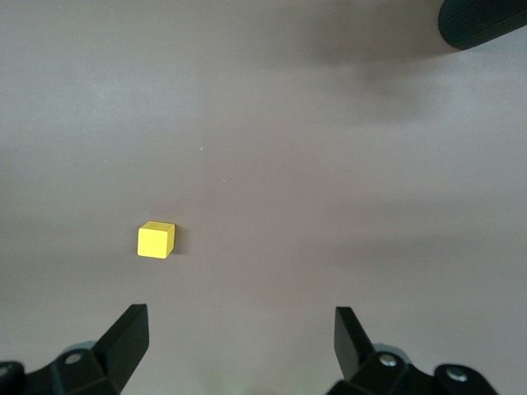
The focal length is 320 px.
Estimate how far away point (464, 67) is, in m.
0.54
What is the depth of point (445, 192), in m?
0.57
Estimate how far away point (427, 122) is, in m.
0.55
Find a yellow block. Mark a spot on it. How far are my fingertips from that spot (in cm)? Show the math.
Where the fingertips would meet: at (244, 314), depth ≈ 16.4 cm
Yellow block: at (156, 240), depth ≈ 53.8 cm
Ahead = object depth - fingertip depth = 53.8 - 16.4 = 37.4 cm
Right of the fingertips ≈ -17.3 cm
Down from the fingertips ≈ 1.1 cm
Straight-line distance = √(ahead² + right² + down²) = √(37.4² + (-17.3)² + 1.1²) = 41.2 cm
